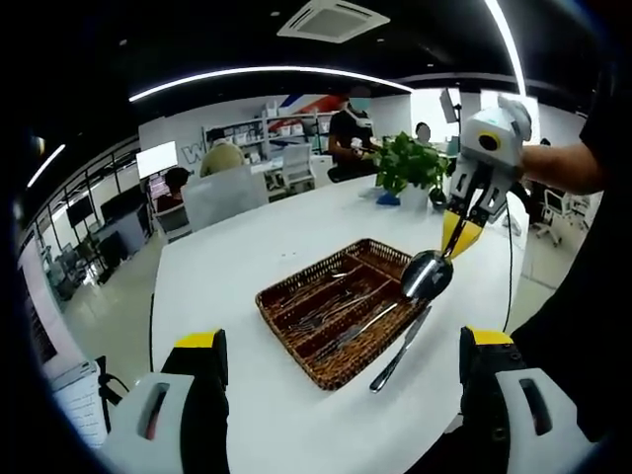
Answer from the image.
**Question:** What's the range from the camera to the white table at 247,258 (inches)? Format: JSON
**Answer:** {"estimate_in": 25.5}

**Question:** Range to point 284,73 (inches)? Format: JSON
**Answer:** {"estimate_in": 132.6}

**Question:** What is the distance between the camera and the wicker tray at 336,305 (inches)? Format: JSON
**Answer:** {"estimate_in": 17.1}

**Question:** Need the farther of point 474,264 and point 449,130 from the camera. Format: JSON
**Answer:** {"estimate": "point 449,130"}

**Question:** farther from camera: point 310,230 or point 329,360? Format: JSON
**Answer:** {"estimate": "point 310,230"}

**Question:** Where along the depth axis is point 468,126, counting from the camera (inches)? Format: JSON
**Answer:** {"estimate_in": 6.5}

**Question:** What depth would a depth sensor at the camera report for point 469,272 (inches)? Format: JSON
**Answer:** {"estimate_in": 18.9}

